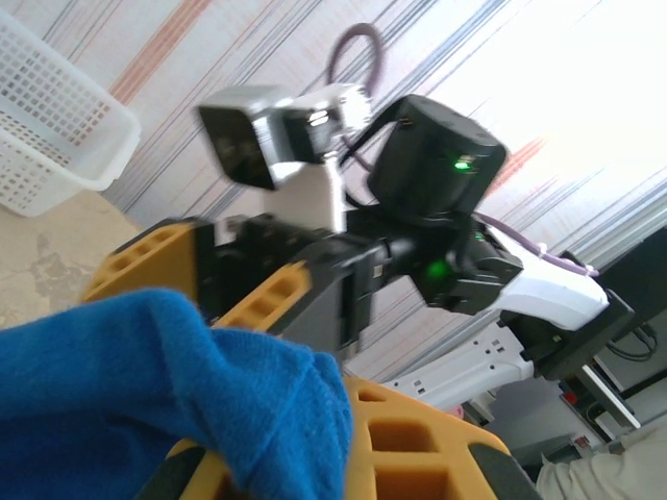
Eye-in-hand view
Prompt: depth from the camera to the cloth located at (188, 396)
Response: 5.9 cm

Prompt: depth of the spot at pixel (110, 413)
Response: 6.7 cm

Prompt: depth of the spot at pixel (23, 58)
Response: 56.1 cm

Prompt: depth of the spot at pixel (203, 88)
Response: 63.0 cm

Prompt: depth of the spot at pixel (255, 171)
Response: 18.4 cm

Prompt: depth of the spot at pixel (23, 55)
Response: 56.0 cm

